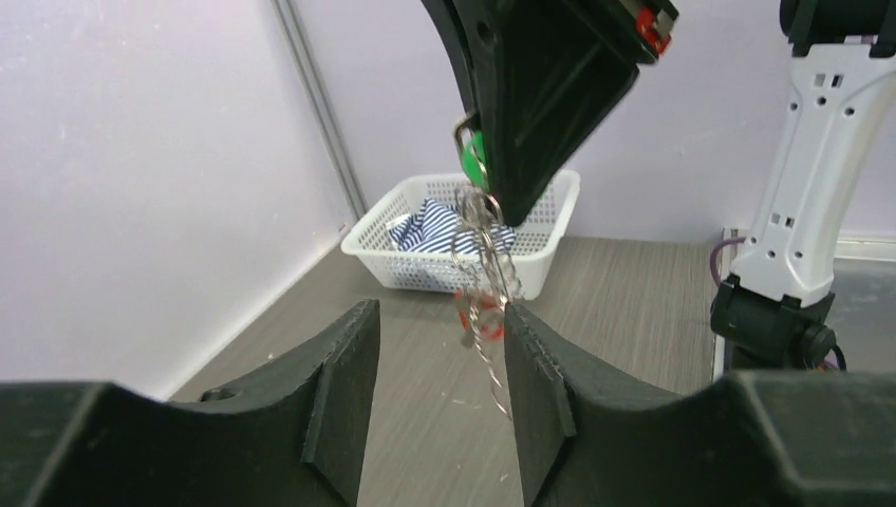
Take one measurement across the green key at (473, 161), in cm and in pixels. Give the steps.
Physical size: about 2.1 cm
Endpoints: (472, 133), (475, 185)
Apparent size = sqrt((475 - 472)^2 + (185 - 133)^2) = 52 px
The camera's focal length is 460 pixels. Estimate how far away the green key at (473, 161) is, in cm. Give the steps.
Depth = focal length * physical size / apparent size = 460 * 2.1 / 52 = 18.6 cm
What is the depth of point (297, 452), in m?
0.07
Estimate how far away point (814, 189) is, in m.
0.34
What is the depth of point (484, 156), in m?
0.18
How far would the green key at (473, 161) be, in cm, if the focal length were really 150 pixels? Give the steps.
Depth = focal length * physical size / apparent size = 150 * 2.1 / 52 = 6.1 cm
